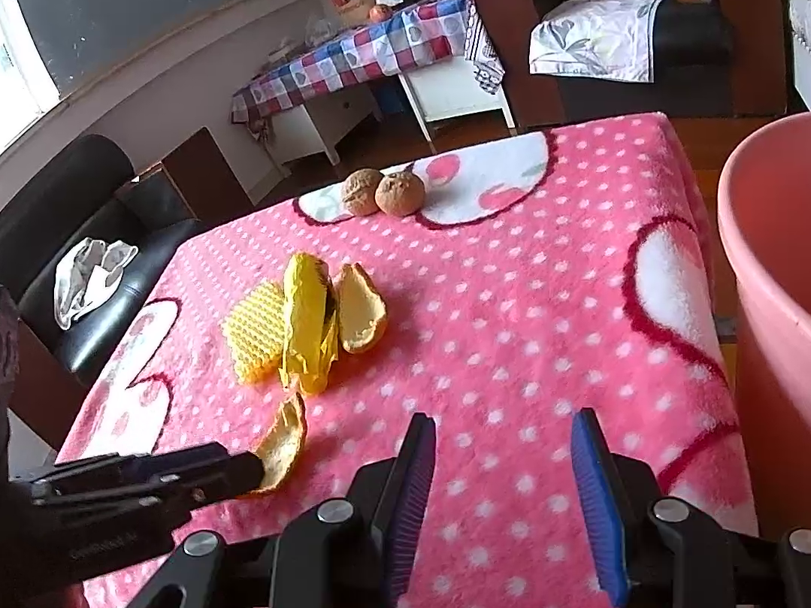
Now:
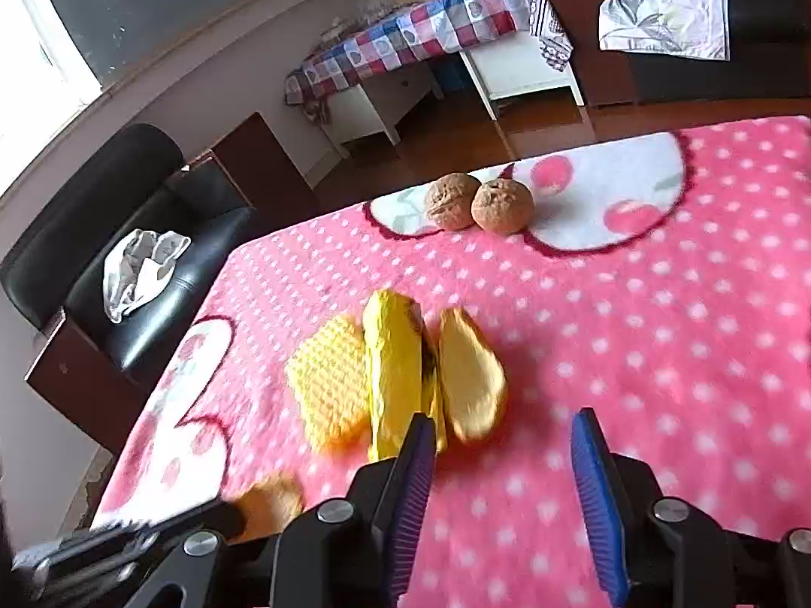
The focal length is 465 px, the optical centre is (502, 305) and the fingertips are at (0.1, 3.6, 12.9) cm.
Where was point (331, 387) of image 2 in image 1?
[256, 333]
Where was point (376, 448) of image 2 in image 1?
[284, 368]
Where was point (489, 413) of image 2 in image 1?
[371, 336]
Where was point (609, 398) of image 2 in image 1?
[462, 322]
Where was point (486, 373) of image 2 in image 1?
[373, 310]
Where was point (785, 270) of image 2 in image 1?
[614, 224]
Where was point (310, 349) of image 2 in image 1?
[242, 308]
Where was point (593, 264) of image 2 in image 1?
[465, 232]
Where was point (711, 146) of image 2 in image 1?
[573, 140]
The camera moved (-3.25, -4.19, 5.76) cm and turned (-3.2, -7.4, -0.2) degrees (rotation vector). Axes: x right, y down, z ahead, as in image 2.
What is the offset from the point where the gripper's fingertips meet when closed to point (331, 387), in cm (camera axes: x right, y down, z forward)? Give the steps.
In image 1: (256, 333)
Lens distortion: noticeable, but triangulation still works here
Without the rotation = (256, 333) rotated by (3.2, 7.4, 0.2) degrees = (329, 305)
Disparity in y = 305 - 387 = -82 px
Pixels from centre = 305 - 305 = 0 px
Depth = (focal length * move down - pixels from centre * move ahead) / disparity = (465 * (-4.19) - 0 * 5.76) / (-82) = (-1948.35 - 0) / (-82) = -1948.35 / (-82) = 23.8 cm
Right of the camera: about -9.3 cm
Down from the camera: about 4.5 cm
Offset = (right, down, depth) - fingertips = (-9.3, 4.5, 23.8) - (0.1, 3.6, 12.9) = (-9.4, 0.9, 10.9) cm
Is that point where the fingertips would close? no
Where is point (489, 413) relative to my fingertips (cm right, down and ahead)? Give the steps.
In image 1: (371, 336)
Lens distortion: small
Without the rotation = (371, 336) rotated by (3.2, 7.4, 0.2) degrees = (434, 309)
Disparity in y = 309 - 413 = -104 px
Pixels from centre = 309 - 305 = 4 px
Depth = (focal length * move down - pixels from centre * move ahead) / disparity = (465 * (-4.19) - 4 * 5.76) / (-104) = (-1948.35 - 23.04) / (-104) = -1971.39 / (-104) = 19.0 cm
Right of the camera = (x - centre x) * depth / focal length = (489 - 502) * 19.0 / 465 = -0.5 cm
Down from the camera = (y - centre y) * depth / focal length = (413 - 305) * 19.0 / 465 = 4.4 cm
Offset = (right, down, depth) - fingertips = (-0.5, 4.4, 19.0) - (0.1, 3.6, 12.9) = (-0.6, 0.8, 6.1) cm
Is that point where the fingertips would close? no
